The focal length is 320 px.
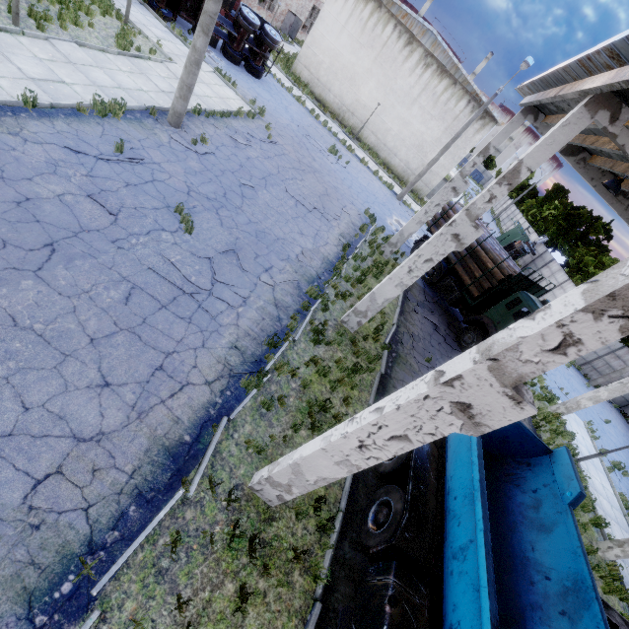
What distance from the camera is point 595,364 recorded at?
27.0 meters

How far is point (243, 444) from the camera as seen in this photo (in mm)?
6246

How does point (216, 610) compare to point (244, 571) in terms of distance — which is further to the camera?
point (244, 571)

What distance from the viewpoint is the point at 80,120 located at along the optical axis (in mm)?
8876

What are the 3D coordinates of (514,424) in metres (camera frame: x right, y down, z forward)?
(4.59, 2.53, 7.25)

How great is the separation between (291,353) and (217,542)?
4379 millimetres

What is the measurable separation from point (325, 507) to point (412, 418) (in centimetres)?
414

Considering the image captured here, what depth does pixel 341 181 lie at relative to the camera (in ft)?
63.3

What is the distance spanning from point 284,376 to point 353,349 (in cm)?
311

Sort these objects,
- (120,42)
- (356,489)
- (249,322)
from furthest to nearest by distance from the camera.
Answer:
1. (120,42)
2. (249,322)
3. (356,489)

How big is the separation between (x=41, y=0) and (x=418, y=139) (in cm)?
2485

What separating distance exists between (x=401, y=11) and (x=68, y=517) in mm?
33346

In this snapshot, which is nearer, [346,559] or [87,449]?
[87,449]

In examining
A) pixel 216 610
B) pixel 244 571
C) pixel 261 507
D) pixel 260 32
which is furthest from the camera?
pixel 260 32

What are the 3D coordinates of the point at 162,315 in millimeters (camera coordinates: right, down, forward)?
(-3300, 32, 6836)

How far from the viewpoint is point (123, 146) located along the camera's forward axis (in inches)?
350

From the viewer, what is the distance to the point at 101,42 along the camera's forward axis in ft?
39.5

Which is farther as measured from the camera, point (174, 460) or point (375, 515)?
point (375, 515)

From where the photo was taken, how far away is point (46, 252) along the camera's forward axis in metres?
6.16

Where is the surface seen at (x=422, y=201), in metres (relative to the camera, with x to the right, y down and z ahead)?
(9.99, -10.44, 29.19)

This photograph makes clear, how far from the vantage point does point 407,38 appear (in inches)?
953

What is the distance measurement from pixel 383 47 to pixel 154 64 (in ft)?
64.6

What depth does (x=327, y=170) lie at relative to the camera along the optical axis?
1905 centimetres
